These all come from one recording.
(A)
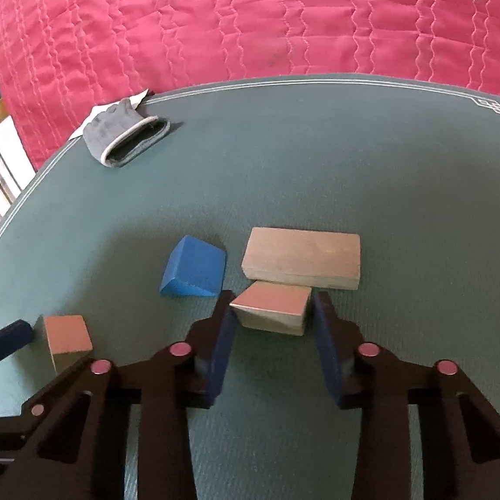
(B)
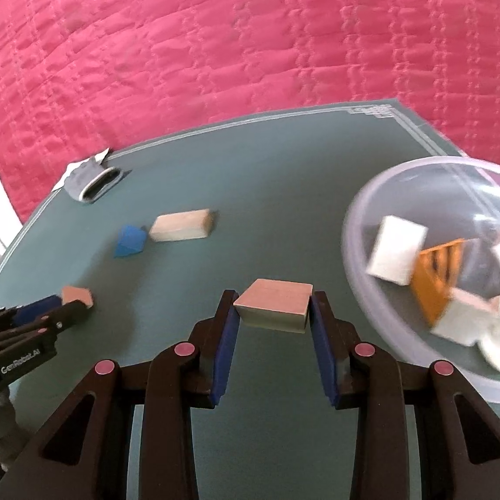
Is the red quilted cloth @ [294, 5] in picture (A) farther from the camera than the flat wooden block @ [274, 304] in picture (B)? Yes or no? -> yes
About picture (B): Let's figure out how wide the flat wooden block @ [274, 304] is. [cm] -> 3.1 cm
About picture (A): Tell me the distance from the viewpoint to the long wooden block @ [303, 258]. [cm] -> 13.3 cm
